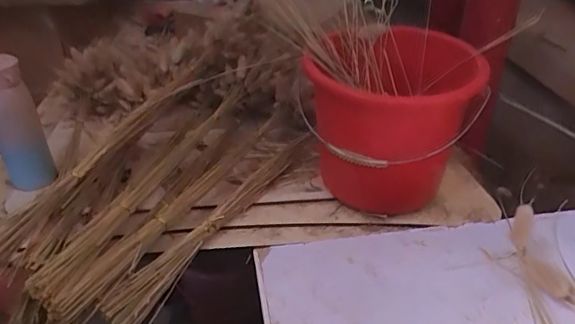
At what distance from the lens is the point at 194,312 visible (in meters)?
1.031

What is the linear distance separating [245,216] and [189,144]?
14.4cm

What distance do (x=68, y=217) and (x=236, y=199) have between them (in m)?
0.216

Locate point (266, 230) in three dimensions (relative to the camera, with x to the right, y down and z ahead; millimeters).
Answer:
(-28, 91, 634)

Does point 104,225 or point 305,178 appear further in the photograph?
point 305,178

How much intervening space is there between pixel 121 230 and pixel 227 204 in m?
0.142

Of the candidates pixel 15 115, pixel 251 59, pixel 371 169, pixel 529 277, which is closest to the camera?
pixel 529 277

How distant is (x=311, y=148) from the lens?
754 millimetres

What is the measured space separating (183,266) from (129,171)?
0.226 metres

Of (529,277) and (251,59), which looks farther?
(251,59)

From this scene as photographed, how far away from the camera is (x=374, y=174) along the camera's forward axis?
58.7 centimetres

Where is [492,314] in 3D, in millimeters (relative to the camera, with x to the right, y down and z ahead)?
(187, 139, 441)

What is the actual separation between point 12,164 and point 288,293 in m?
0.480

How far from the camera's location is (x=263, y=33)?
2.735 ft

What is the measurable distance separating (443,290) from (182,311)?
0.695 m

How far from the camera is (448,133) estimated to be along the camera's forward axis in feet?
1.782

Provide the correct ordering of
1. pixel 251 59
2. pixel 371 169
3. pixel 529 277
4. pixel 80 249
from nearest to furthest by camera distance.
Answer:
pixel 529 277
pixel 80 249
pixel 371 169
pixel 251 59

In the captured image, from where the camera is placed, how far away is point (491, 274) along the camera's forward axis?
0.475 meters

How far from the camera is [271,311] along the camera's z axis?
0.456 meters

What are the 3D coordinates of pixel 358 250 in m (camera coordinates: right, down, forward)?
(0.077, 0.097, 0.525)

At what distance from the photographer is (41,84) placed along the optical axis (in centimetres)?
90.3

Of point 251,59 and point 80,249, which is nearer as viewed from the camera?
point 80,249

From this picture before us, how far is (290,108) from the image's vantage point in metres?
0.804
